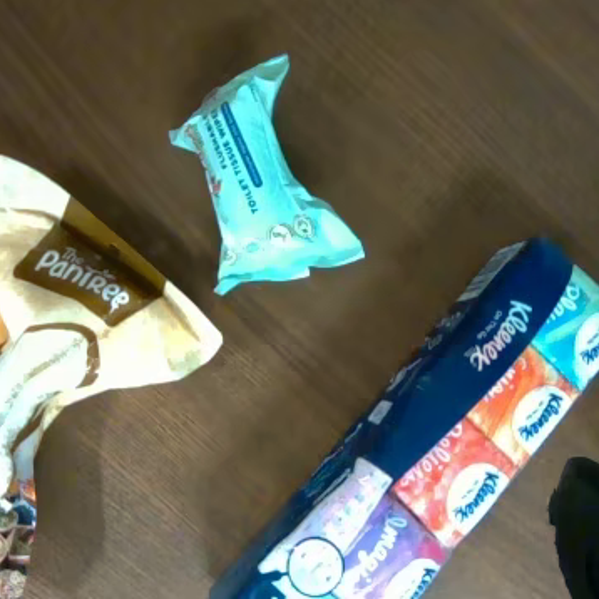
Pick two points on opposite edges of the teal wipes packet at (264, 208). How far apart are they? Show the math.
Actual span ≈ 11.2 cm
Endpoints: (217, 89), (293, 280)
Apparent span = √((293 − 217)² + (280 − 89)²) = 206 px
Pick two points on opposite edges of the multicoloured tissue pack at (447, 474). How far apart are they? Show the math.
Actual span ≈ 7.7 cm
Endpoints: (371, 410), (489, 510)
Apparent span = √((489 − 371)² + (510 − 410)²) = 155 px
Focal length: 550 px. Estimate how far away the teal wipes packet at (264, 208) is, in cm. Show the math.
Distance from the camera = focal length × actual span / apparent span = 550 × 11.2 / 206 = 29.9 cm
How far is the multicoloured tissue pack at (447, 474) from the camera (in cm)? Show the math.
Distance from the camera = focal length × actual span / apparent span = 550 × 7.7 / 155 = 27.3 cm
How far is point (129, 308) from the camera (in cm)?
27.9
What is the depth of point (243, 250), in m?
0.287
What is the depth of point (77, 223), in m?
0.298
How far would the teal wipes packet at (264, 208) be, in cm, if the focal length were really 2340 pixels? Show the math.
Distance from the camera = focal length × actual span / apparent span = 2340 × 11.2 / 206 = 127.2 cm
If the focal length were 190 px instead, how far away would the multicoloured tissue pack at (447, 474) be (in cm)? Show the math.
Distance from the camera = focal length × actual span / apparent span = 190 × 7.7 / 155 = 9.4 cm
